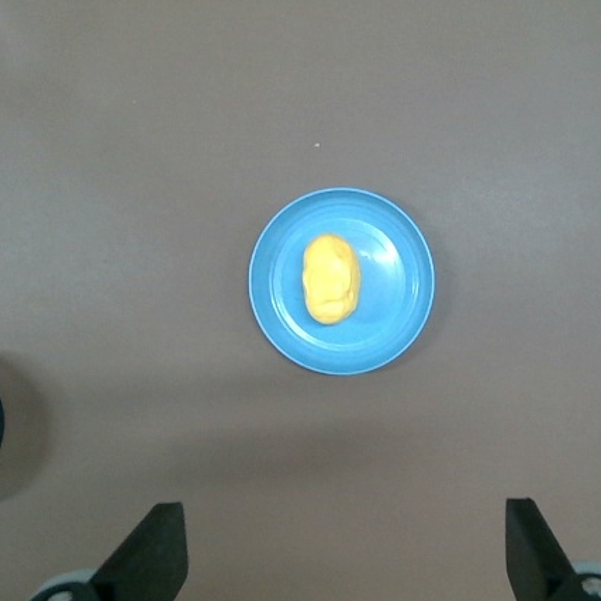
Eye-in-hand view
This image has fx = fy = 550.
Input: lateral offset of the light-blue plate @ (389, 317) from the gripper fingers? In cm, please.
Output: right: 2.3 cm
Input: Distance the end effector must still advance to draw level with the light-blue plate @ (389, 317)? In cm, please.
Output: 43.0 cm
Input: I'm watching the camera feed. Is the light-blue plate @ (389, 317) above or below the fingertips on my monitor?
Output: above
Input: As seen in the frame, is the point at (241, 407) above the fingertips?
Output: yes
